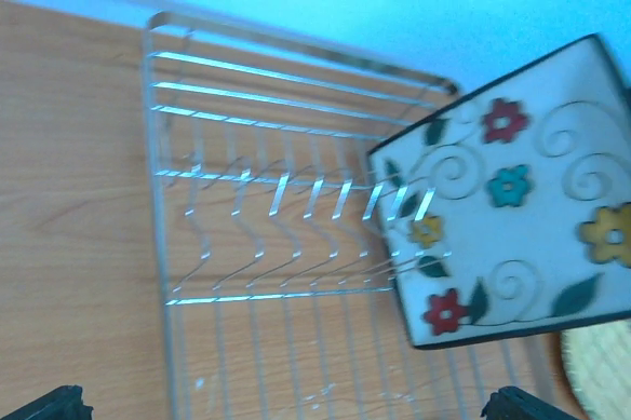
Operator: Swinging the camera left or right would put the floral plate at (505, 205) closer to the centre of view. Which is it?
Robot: right
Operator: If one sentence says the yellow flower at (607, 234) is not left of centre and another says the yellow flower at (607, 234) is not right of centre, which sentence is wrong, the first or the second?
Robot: the second
